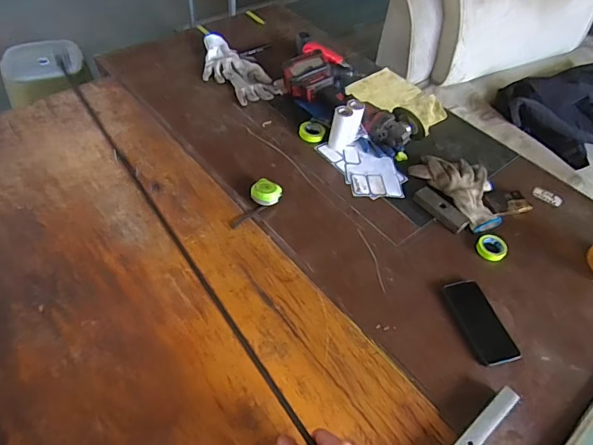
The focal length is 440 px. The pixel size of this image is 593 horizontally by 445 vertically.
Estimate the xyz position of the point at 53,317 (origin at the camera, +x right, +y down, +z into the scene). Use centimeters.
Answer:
(-41.5, 16.2, 72.9)

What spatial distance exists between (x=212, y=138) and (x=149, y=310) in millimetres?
483

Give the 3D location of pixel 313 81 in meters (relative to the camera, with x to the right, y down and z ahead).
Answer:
(0.046, -0.381, 1.196)

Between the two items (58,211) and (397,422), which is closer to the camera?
(397,422)

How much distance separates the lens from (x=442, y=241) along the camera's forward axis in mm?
942

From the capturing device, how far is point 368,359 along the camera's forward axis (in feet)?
2.45

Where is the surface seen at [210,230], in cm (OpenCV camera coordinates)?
(-17.7, 1.6, 89.1)

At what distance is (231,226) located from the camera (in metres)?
0.90

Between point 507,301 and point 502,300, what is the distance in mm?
10

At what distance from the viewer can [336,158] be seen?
1.09 metres

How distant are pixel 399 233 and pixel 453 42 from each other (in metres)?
1.16

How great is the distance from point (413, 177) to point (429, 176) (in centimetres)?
3.6

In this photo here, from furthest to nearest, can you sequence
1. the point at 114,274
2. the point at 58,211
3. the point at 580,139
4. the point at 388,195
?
the point at 580,139 → the point at 388,195 → the point at 58,211 → the point at 114,274

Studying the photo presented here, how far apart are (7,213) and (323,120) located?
2.489ft

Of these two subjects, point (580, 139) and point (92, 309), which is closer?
point (92, 309)

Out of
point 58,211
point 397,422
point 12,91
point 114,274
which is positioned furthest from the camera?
point 12,91

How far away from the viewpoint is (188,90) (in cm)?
119.8

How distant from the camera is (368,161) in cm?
110.4

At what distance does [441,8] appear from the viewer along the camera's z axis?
1730mm

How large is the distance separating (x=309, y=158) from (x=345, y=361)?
1.708ft

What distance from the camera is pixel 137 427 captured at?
2.096 ft

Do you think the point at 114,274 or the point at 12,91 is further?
the point at 12,91

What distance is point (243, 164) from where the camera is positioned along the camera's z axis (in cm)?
102.4
